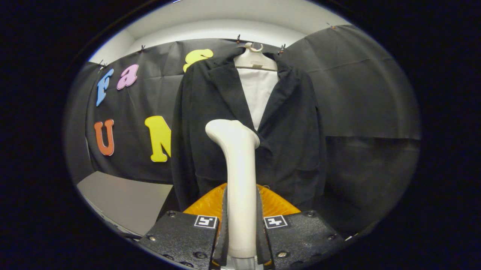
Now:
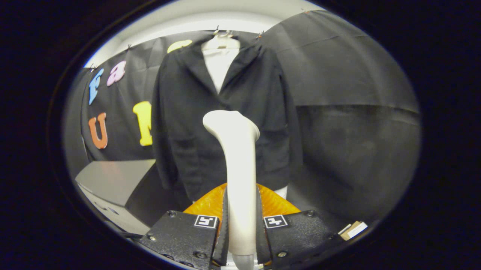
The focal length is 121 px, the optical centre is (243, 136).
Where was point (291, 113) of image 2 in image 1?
[322, 149]
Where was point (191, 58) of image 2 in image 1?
[222, 76]
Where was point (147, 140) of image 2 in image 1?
[159, 156]
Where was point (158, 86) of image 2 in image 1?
[180, 108]
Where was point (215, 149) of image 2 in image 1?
hidden
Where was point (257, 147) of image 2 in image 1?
[291, 186]
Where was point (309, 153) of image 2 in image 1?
[327, 180]
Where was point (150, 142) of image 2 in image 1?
[163, 160]
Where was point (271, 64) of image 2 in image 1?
[310, 94]
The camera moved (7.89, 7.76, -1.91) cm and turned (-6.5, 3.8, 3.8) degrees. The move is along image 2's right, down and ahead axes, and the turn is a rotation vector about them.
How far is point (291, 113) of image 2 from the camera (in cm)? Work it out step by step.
Match in image 1: (322, 149)
Lens distortion: too large to triangulate
Estimated depth ~ 34.8 cm
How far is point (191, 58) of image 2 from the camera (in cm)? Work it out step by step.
Match in image 1: (222, 76)
Lens distortion: too large to triangulate
Estimated depth ~ 25.4 cm
